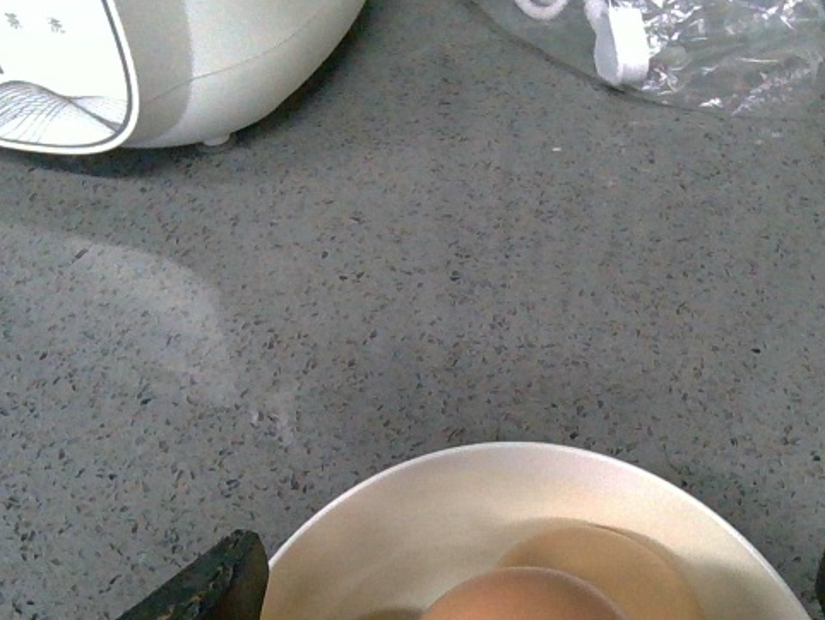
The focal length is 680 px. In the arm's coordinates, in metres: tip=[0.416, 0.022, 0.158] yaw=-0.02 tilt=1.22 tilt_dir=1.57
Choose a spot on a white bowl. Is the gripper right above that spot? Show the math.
White bowl: at (432, 521)
Going straight down, the gripper lands at: (527, 553)
Gap right in the picture ~ -0.020 m
Gap up in the picture ~ 0.031 m
Picture right, in the arm's axes = (cos(yaw), sin(yaw)) = (cos(-0.02), sin(-0.02)) = (1.000, -0.020)
Picture up, in the arm's axes = (-sin(yaw), cos(yaw)) = (0.020, 1.000)
Move = gap right * picture right + gap up * picture up = -0.020 * (1.000, -0.020) + 0.031 * (0.020, 1.000) = (-0.019, 0.031) m
New position = tip + move = (0.416, 0.022) + (-0.019, 0.031) = (0.397, 0.053) m
Distance to move = sqrt((-0.019)**2 + 0.031**2) = 0.036 m
Lined up (within 0.02 m)? 0.036 >= 0.02, so no
